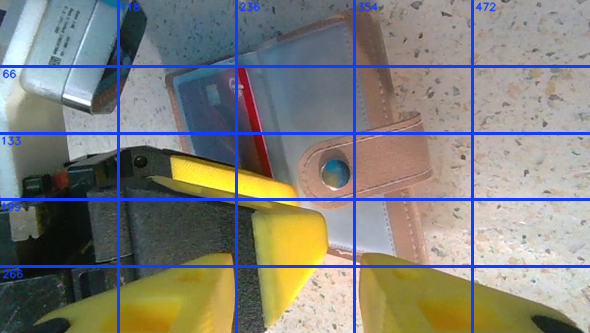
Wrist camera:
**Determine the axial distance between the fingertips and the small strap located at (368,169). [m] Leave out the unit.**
0.062

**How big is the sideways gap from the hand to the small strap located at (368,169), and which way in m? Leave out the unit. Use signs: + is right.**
0.027

